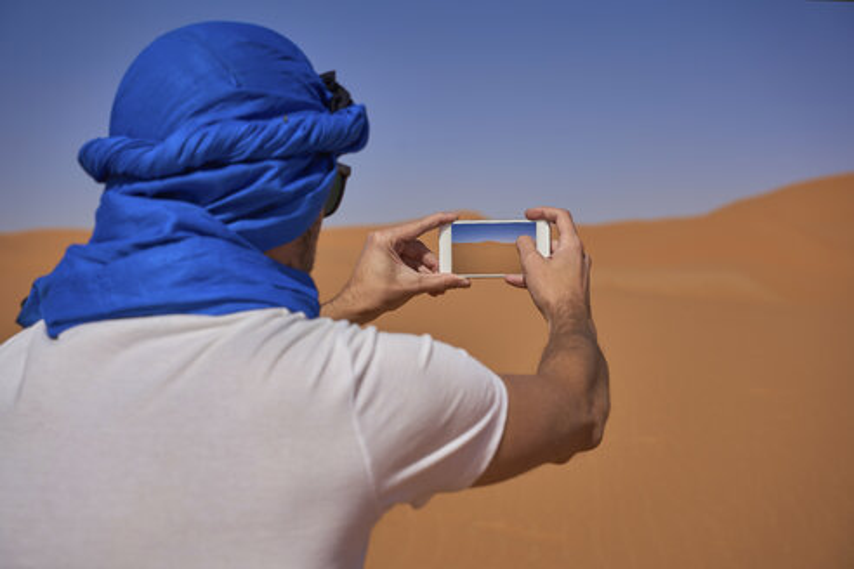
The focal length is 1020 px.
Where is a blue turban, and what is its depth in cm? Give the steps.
Location: (202, 183)
Opposite edges: (56, 335), (302, 54)
Size in the image = √((302 − 56)² + (335 − 54)²) = 373 px
True size ≈ 32.4 cm
Distance from the camera = focal length × true size / size in the image = 1020 × 32.4 / 373 = 88.6 cm
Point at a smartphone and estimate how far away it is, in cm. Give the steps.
Location: (488, 247)
Opposite edges: (440, 254), (551, 238)
Size in the image = √((551 − 440)² + (254 − 238)²) = 112 px
True size ≈ 13.9 cm
Distance from the camera = focal length × true size / size in the image = 1020 × 13.9 / 112 = 126.6 cm
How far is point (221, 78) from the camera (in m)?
0.892
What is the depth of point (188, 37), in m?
0.911
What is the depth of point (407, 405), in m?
0.806
